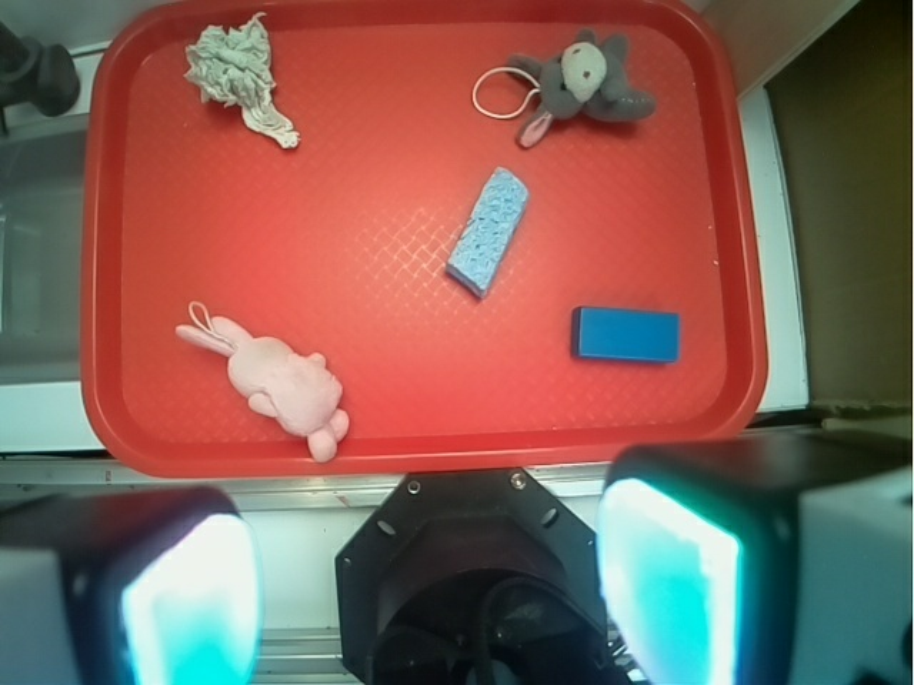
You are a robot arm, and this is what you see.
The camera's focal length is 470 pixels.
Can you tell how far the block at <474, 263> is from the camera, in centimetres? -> Approx. 26.5 cm.
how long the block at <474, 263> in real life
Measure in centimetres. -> Approx. 6.8 cm.
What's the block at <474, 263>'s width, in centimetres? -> Approx. 2.6 cm.
